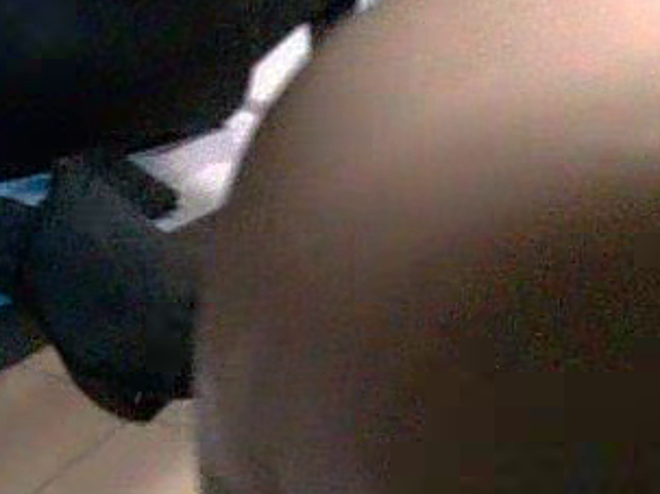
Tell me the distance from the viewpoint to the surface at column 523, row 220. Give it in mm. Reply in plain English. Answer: The distance between the lens and the surface at column 523, row 220 is 56 mm.
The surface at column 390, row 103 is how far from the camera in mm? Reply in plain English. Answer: The surface at column 390, row 103 sits 61 mm from the camera.
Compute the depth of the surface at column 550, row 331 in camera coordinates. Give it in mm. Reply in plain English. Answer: The distance from the camera to the surface at column 550, row 331 is 56 mm.
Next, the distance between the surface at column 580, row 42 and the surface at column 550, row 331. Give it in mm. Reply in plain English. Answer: A straight line from the surface at column 580, row 42 to the surface at column 550, row 331 would be 18 mm long.
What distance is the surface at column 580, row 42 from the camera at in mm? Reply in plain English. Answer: The distance from the camera to the surface at column 580, row 42 comes out to 50 mm.
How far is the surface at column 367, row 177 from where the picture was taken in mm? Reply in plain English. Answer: The surface at column 367, row 177 appears at a camera distance of 63 mm.
